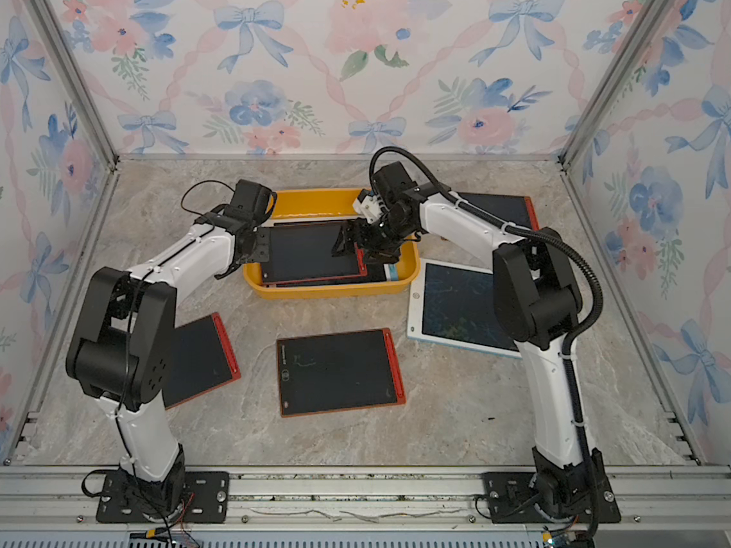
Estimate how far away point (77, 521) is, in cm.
73.5
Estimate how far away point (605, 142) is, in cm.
112.2
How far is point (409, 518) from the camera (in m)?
0.74
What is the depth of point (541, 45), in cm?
102.9
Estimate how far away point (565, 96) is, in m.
1.12
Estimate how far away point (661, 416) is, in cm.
84.0
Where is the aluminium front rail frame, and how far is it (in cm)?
(276, 518), 74.4 cm
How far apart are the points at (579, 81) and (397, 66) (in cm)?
41.8
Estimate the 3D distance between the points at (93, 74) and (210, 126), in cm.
28.2
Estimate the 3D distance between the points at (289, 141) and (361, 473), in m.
0.76
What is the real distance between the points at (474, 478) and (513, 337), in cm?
33.1
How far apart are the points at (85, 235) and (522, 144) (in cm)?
111.3
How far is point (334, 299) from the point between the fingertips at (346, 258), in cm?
8.8
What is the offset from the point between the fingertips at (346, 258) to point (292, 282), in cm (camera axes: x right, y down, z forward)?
-11.2, 4.8, -2.0
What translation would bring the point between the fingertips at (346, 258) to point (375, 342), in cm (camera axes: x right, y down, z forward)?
5.0, 15.4, -7.4
